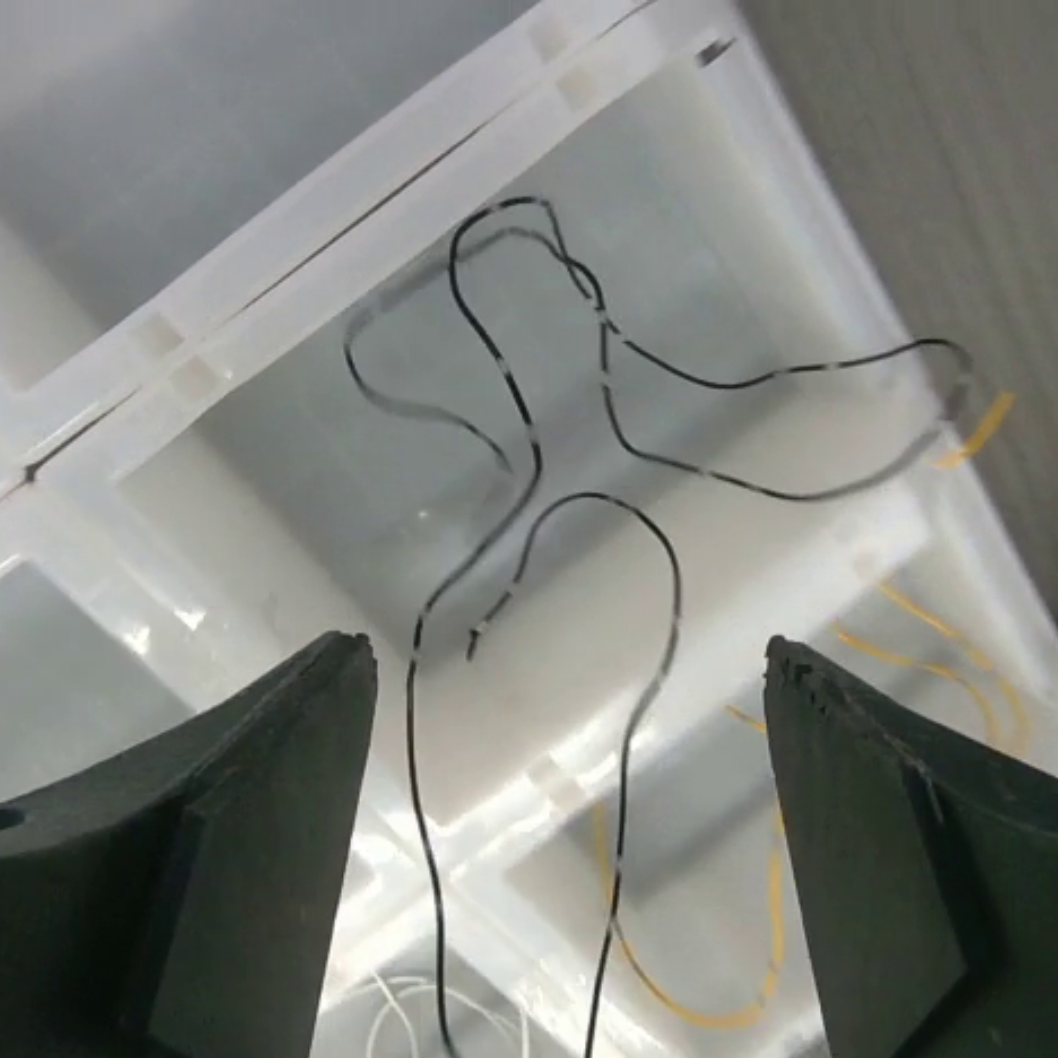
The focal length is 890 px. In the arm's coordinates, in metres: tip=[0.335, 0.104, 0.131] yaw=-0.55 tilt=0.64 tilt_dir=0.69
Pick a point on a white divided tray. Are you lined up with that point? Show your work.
White divided tray: pixel (91, 157)
Spot straight below the gripper: (476, 500)
Offset right in the picture ≈ -0.090 m
Offset up in the picture ≈ 0.090 m
Picture right, in the arm's axes = (cos(yaw), sin(yaw)) = (cos(-0.55), sin(-0.55)) = (0.853, -0.523)
Picture up, in the arm's axes = (-sin(yaw), cos(yaw)) = (0.523, 0.853)
Move = offset right * picture right + offset up * picture up = -0.090 * (0.853, -0.523) + 0.090 * (0.523, 0.853) = (-0.030, 0.124) m
Goal = tip + move = (0.335, 0.104) + (-0.030, 0.124) = (0.305, 0.228) m
Distance to move = sqrt((-0.030)^2 + 0.124^2) = 0.128 m
Lined up (within 0.02 m)? 0.128 >= 0.02, so no
